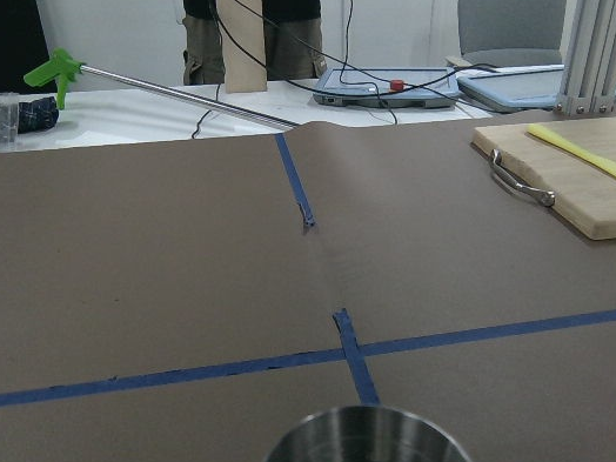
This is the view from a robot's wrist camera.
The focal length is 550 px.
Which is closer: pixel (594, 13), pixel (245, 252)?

Pixel (245, 252)

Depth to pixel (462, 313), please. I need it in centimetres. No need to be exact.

About 35 cm

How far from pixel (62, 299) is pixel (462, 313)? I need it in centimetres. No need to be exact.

About 27 cm

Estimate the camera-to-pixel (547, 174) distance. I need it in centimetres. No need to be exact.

About 49 cm

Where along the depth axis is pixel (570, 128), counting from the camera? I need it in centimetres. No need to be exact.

About 60 cm

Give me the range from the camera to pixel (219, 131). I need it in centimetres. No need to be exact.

About 100 cm

